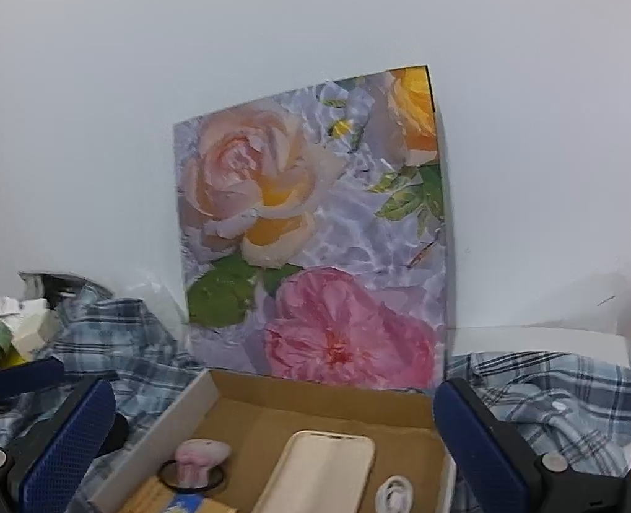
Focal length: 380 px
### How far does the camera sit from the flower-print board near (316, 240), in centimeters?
36.4 centimeters.

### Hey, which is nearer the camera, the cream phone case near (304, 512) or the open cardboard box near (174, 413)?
The cream phone case.

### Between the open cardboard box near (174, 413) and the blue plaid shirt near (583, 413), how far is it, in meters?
0.348 meters.

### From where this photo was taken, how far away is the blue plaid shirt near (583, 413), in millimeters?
221 millimeters.

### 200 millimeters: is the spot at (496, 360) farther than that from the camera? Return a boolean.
True

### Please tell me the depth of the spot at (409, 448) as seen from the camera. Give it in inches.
10.8 inches.

